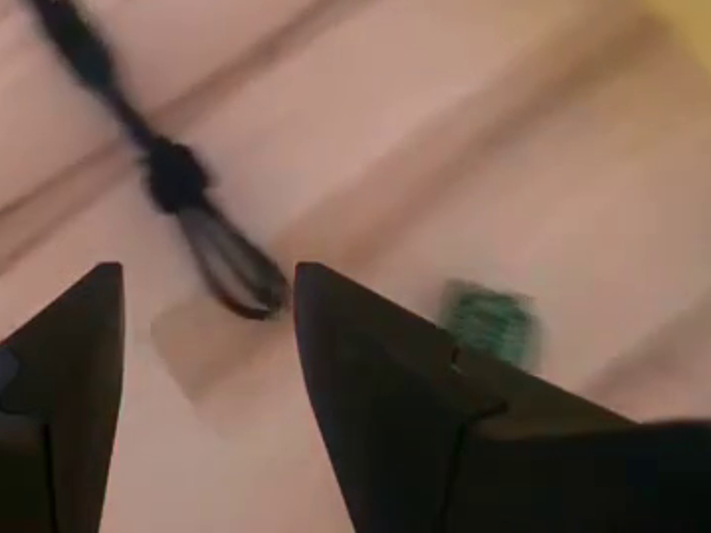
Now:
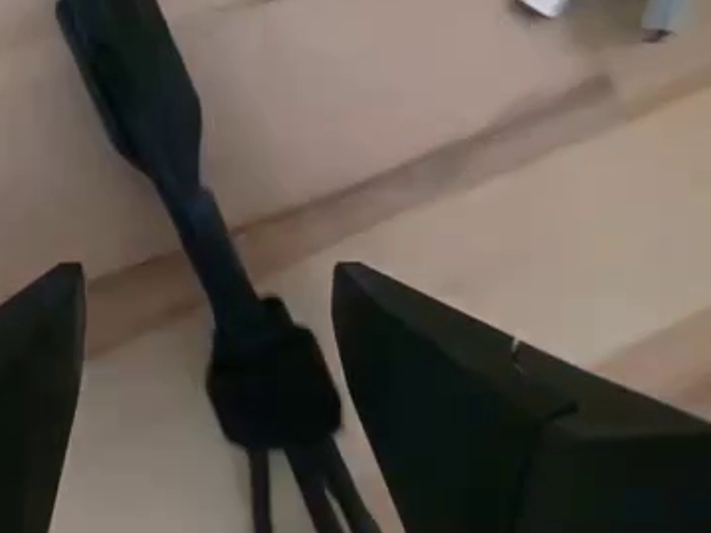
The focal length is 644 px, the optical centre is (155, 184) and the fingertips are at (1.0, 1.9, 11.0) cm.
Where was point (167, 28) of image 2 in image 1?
[97, 18]
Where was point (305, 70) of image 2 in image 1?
[176, 18]
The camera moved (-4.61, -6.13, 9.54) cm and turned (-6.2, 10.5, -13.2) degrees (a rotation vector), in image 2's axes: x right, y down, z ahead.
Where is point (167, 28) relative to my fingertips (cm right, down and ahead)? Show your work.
In image 1: (97, 18)
Lens distortion: small
Without the rotation = (97, 18) rotated by (6.2, -10.5, 13.2) degrees = (22, -88)
Shift in x = 22 - 167 = -145 px
Pixels from centre = 22 - 155 = -133 px
Depth = (focal length × move right - pixels from centre × move ahead) / shift = (644 × (-4.61) - (-133) × 9.54) / (-145) = (-2968.84 - (-1268.82)) / (-145) = -1700.02 / (-145) = 11.7 cm
Right of the camera = (x - centre x) × depth / focal length = (167 - 155) × 11.7 / 644 = 0.2 cm
Down from the camera = (y - centre y) × depth / focal length = (28 - 184) × 11.7 / 644 = -2.8 cm
Offset = (right, down, depth) - fingertips = (0.2, -2.8, 11.7) - (1.0, 1.9, 11.0) = (-0.8, -4.7, 0.7) cm
Would the fingertips close on that exact spot? no
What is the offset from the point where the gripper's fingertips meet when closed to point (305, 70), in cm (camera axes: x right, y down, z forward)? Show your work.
In image 1: (176, 18)
Lens distortion: small
Without the rotation = (176, 18) rotated by (6.2, -10.5, 13.2) degrees = (104, -64)
Shift in x = 104 - 305 = -201 px
Pixels from centre = 104 - 155 = -51 px
Depth = (focal length × move right - pixels from centre × move ahead) / shift = (644 × (-4.61) - (-51) × 9.54) / (-201) = (-2968.84 - (-486.54)) / (-201) = -2482.3 / (-201) = 12.3 cm
Right of the camera = (x - centre x) × depth / focal length = (305 - 155) × 12.3 / 644 = 2.9 cm
Down from the camera = (y - centre y) × depth / focal length = (70 - 184) × 12.3 / 644 = -2.2 cm
Offset = (right, down, depth) - fingertips = (2.9, -2.2, 12.3) - (1.0, 1.9, 11.0) = (1.9, -4.1, 1.3) cm
Would the fingertips close on that exact spot? no
